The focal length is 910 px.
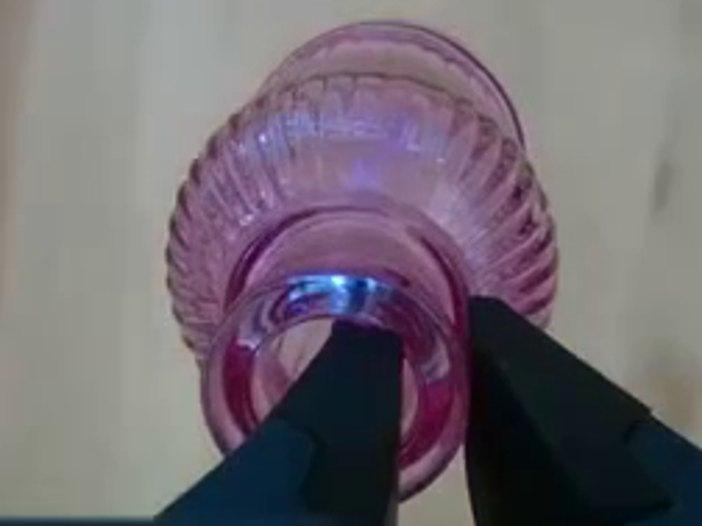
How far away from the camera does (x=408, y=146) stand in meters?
0.120

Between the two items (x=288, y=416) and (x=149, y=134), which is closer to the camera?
(x=288, y=416)

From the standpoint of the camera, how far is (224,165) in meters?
0.122

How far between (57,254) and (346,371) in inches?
11.13

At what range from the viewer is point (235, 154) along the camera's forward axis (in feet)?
0.398

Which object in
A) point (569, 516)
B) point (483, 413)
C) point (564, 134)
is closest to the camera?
point (569, 516)

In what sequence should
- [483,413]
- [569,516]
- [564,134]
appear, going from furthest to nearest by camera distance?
[564,134] → [483,413] → [569,516]

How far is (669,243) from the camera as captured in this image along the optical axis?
0.329 m

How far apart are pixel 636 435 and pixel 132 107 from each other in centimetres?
29.3

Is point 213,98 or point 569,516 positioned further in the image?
point 213,98

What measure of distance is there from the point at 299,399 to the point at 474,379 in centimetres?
2.2

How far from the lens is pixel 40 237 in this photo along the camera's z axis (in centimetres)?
34.3

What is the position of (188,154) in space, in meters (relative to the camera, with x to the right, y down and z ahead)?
(-0.061, -0.041, 0.336)

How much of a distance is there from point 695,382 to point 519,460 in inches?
11.02

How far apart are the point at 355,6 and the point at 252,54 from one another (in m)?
0.042

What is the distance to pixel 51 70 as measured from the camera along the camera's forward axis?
336 mm

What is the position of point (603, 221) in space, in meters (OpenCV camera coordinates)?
(0.091, -0.016, 0.330)

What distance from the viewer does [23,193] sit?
342 millimetres

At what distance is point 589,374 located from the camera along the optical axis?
8.5cm

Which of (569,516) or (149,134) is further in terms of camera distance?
(149,134)

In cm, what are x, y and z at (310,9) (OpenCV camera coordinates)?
(-1.5, -9.4, 32.8)

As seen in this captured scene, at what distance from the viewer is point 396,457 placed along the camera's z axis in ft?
0.237

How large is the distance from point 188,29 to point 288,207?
23.5cm
